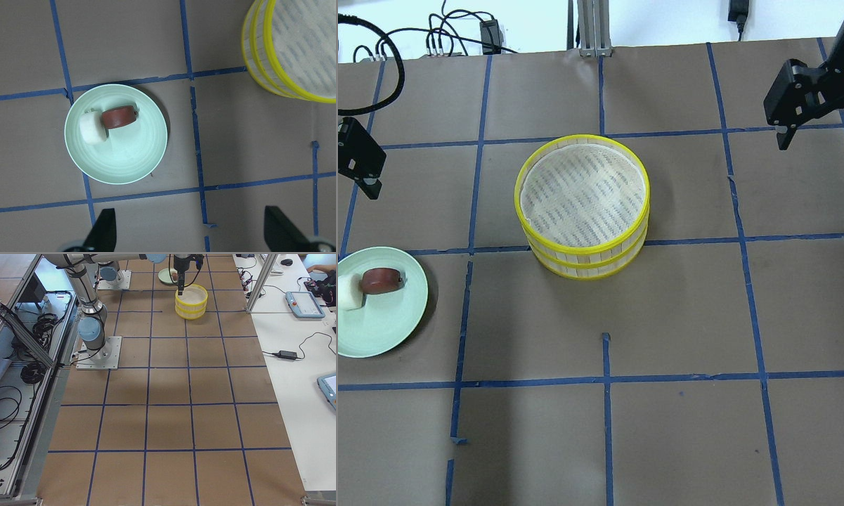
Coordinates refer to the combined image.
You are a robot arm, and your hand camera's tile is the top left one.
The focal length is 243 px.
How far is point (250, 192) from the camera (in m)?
0.521
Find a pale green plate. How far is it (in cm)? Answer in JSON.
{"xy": [128, 160], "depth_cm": 50.6}
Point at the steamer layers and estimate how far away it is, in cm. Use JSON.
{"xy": [261, 63], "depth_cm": 39.3}
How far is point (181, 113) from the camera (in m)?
0.491
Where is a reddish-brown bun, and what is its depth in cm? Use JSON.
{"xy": [118, 116], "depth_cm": 44.8}
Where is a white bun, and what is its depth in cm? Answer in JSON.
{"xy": [92, 129], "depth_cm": 45.4}
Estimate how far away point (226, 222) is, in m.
0.534
